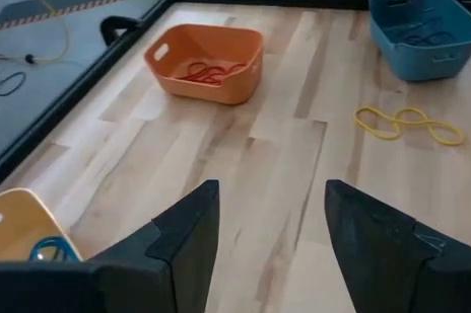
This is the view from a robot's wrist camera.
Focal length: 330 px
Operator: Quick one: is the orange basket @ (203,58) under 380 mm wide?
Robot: Yep
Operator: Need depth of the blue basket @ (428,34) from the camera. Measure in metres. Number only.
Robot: 0.481
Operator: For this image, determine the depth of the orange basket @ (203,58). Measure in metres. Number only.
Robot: 0.509
